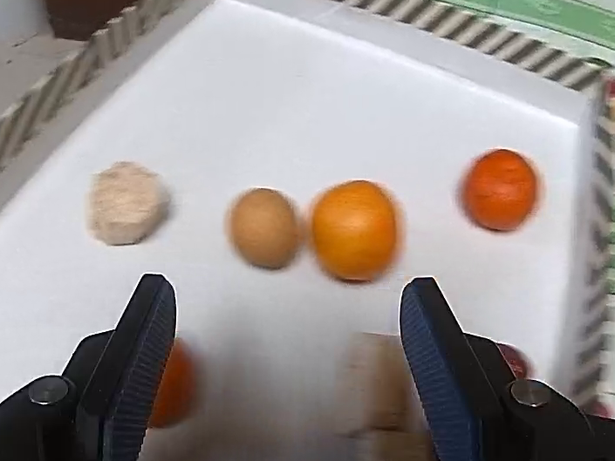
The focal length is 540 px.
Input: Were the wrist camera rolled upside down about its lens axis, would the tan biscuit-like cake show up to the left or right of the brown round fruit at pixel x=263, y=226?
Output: Right.
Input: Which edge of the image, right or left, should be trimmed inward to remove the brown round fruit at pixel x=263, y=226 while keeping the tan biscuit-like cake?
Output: Right.
